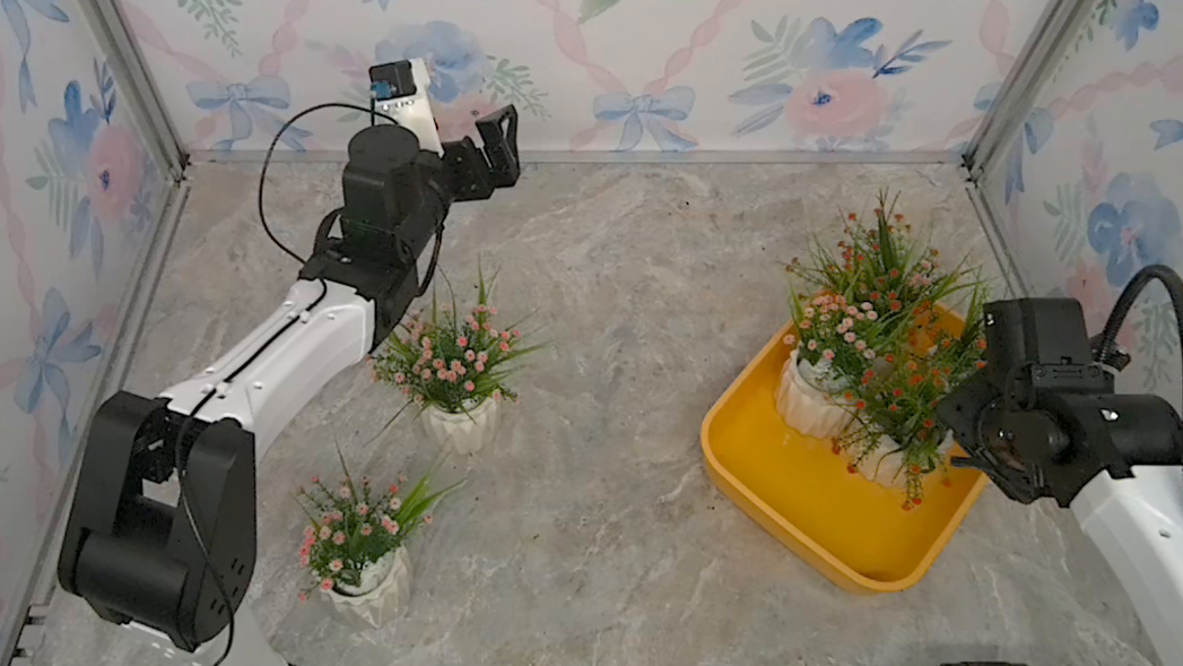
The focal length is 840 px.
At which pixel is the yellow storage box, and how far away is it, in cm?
(829, 510), 82.4 cm
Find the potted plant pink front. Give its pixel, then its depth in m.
(348, 520), 0.746 m
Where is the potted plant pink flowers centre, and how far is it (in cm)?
(450, 362), 84.1 cm
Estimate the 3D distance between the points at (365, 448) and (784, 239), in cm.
60.9
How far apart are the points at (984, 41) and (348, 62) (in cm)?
84.3
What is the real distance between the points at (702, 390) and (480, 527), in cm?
30.2
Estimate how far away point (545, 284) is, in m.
1.09
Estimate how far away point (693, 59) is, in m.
1.14
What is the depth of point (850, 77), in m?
1.16
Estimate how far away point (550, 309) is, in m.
1.07
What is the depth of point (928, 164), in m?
1.23
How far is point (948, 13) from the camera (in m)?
1.08
